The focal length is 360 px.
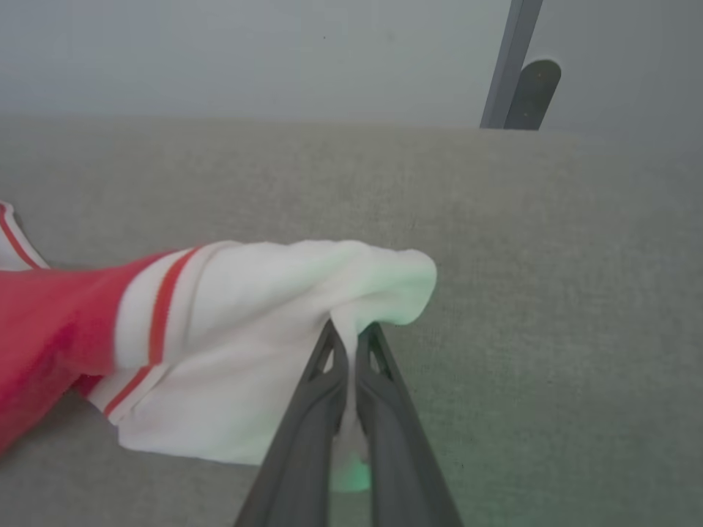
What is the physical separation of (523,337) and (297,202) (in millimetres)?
143

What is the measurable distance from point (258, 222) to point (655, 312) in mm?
213

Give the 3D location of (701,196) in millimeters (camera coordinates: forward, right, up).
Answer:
(216, 212, 41)

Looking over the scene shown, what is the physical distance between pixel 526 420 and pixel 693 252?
0.139m

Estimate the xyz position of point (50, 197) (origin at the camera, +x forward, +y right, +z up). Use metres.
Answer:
(0.236, -0.202, 0.044)

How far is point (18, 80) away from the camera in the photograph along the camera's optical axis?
40.8cm

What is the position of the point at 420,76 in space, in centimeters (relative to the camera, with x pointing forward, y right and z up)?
(36.1, 6.9, 18.6)

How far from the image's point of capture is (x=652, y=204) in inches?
8.38

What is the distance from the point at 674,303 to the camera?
181mm

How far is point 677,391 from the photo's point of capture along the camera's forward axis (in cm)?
16.1

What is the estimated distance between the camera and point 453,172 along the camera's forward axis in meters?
0.229

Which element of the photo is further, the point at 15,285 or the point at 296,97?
the point at 296,97

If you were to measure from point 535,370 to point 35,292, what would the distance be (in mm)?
209

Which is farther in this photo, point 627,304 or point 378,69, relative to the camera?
point 378,69

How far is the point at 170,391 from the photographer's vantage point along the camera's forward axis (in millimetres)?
130

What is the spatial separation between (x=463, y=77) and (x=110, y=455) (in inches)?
15.91

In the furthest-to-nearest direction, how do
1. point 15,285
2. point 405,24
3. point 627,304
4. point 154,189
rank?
1. point 405,24
2. point 154,189
3. point 627,304
4. point 15,285

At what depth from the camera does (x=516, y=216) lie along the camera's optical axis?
21.0cm

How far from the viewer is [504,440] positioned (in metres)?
0.153

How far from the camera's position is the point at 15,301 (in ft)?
0.427

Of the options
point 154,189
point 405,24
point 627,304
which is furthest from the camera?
point 405,24

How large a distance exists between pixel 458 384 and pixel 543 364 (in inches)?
1.63

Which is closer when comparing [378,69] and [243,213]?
[243,213]
